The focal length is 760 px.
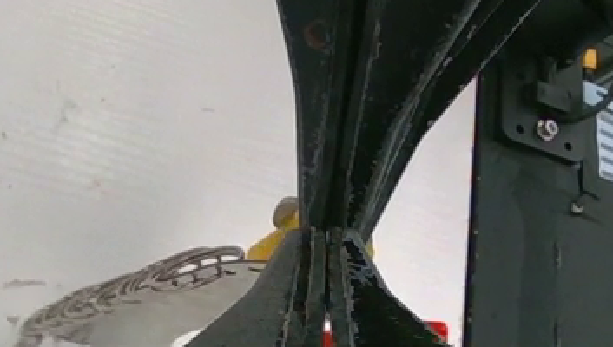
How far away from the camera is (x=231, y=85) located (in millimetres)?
414

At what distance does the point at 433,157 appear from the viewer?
45.6cm

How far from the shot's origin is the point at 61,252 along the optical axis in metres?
0.35

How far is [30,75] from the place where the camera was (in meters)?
0.37

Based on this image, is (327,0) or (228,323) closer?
(228,323)

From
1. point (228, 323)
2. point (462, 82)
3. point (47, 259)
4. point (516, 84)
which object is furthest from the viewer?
point (516, 84)

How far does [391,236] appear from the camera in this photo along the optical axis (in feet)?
1.40

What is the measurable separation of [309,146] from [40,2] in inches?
11.41

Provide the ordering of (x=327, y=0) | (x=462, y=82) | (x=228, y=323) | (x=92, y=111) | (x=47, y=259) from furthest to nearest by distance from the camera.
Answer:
1. (x=92, y=111)
2. (x=47, y=259)
3. (x=462, y=82)
4. (x=327, y=0)
5. (x=228, y=323)

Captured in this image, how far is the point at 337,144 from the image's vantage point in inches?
5.42

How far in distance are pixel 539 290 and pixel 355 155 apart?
14.00 inches

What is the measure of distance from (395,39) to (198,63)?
302 mm

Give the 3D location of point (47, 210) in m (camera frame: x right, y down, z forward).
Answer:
(-0.119, 0.017, 0.353)

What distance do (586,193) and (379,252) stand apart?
0.558ft

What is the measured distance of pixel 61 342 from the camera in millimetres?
337

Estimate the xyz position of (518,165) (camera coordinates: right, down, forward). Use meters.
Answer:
(0.137, -0.005, 0.483)

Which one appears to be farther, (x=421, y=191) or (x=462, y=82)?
(x=421, y=191)

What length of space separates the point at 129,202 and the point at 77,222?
0.088 feet

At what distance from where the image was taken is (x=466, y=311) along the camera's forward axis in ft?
1.42

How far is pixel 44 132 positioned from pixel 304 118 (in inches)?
10.19

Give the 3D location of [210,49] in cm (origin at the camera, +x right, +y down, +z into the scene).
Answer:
(-5.2, -6.8, 41.5)

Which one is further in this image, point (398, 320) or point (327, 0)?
point (327, 0)

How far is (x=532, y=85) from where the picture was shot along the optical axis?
0.50 m
